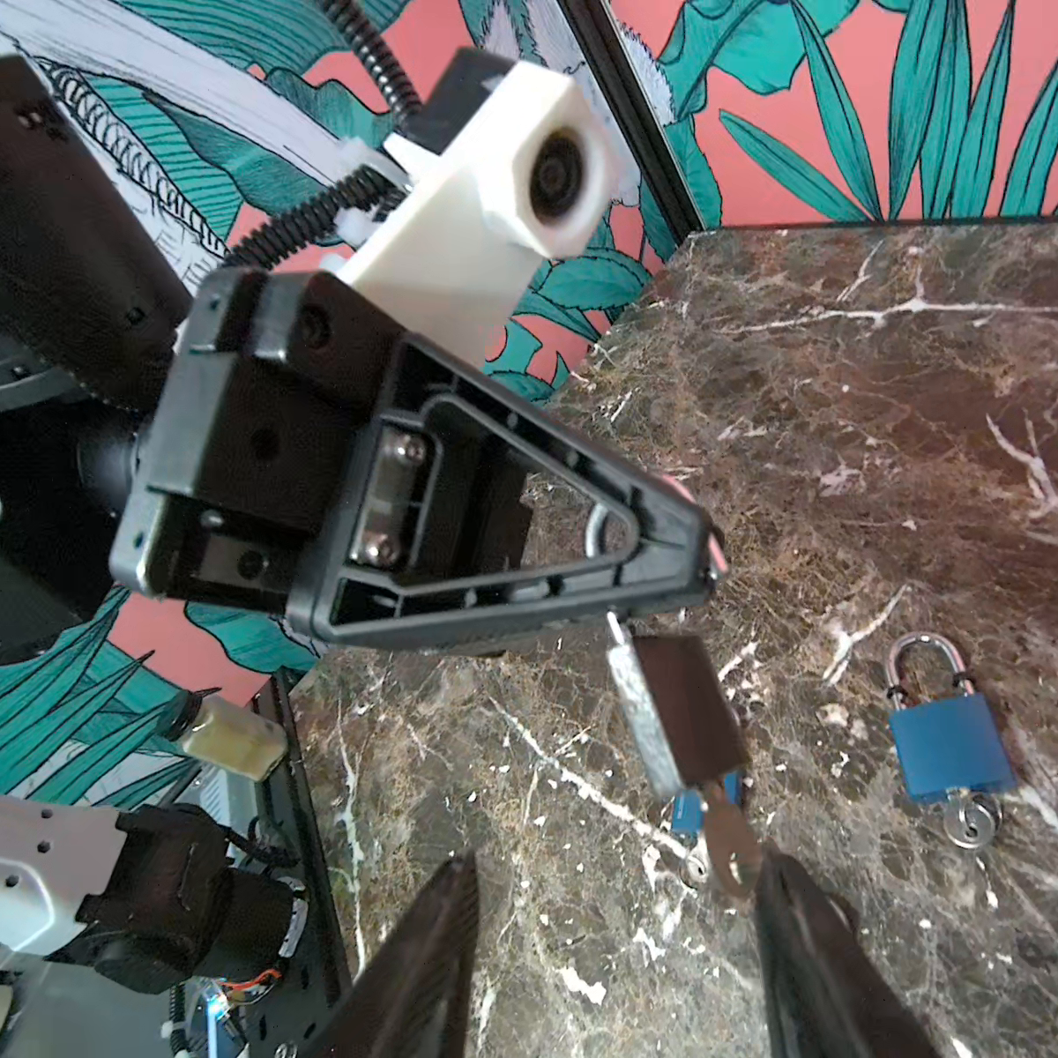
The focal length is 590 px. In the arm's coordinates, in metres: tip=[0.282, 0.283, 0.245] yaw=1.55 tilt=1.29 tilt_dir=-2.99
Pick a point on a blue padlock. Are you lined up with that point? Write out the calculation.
Blue padlock: at (950, 751)
Where the gripper would land if lowered vertically: (900, 1054)
Error right in the picture ≈ 0.059 m
Error up in the picture ≈ 0.097 m
Picture right, in the arm's axes = (cos(yaw), sin(yaw)) = (cos(1.55), sin(1.55)) = (0.021, 1.000)
Picture up, in the arm's axes = (-sin(yaw), cos(yaw)) = (-1.000, 0.021)
Move = error right × picture right + error up × picture up = 0.059 × (0.021, 1.000) + 0.097 × (-1.000, 0.021) = (-0.096, 0.061) m
New position = tip + move = (0.282, 0.283) + (-0.096, 0.061) = (0.186, 0.344) m
Distance to move = √((-0.096)² + 0.061²) = 0.114 m
Lined up (within 0.02 m)? 0.114 ≥ 0.02, so no
